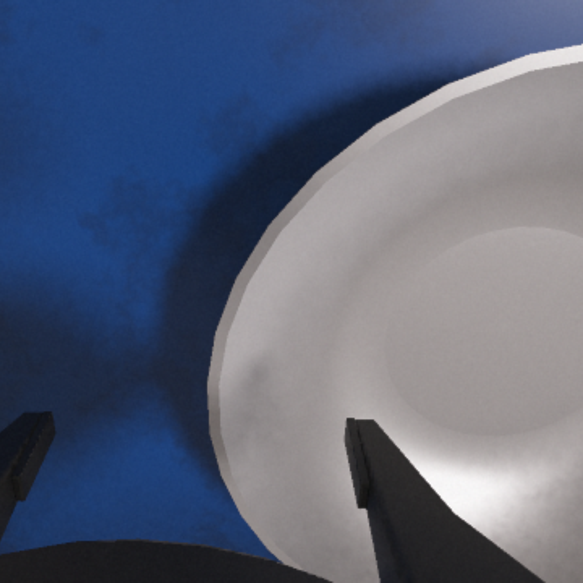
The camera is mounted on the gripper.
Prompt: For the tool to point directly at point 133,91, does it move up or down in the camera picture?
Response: up

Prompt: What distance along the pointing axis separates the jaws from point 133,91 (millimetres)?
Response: 68

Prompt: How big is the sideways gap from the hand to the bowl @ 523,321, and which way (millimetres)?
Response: 93 right

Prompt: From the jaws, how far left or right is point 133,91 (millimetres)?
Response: 22 left

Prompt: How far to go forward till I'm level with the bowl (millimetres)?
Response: 59

